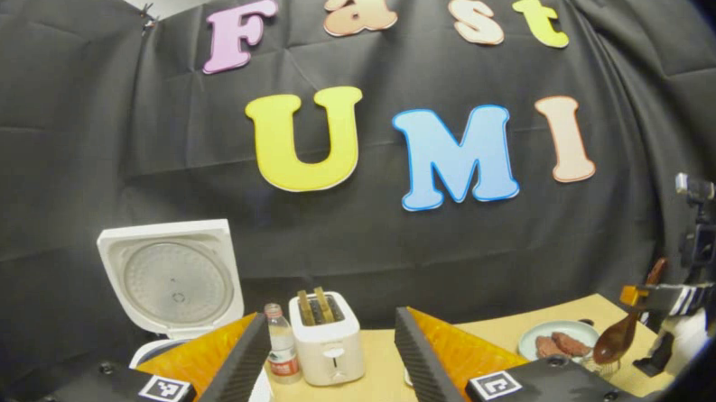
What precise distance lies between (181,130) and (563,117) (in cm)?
130.8

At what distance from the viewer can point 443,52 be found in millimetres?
782

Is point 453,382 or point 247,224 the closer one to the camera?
point 453,382

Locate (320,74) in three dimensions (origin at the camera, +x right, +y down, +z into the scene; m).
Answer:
(-0.110, -0.456, 0.826)

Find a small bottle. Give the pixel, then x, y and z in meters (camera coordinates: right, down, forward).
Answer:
(284, 353), at (-0.146, 0.376, 0.523)

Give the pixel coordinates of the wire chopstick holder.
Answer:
[600,369]

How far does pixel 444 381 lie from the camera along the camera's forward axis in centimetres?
7.9

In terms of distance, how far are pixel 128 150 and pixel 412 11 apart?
1200 millimetres

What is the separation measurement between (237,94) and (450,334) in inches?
38.14

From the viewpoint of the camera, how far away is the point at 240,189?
84.6 cm

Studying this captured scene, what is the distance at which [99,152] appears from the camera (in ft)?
2.239

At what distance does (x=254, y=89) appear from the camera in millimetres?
836

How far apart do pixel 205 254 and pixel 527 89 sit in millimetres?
1025

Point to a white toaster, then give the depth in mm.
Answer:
(332, 332), 513 mm

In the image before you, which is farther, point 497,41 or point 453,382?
point 497,41

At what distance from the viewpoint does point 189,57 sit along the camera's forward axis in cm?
83.7

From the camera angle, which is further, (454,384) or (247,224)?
(247,224)

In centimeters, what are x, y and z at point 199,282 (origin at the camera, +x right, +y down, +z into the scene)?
(-29.4, 18.1, 46.4)

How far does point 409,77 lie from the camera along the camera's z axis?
80.2cm

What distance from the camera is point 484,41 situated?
2.498 ft
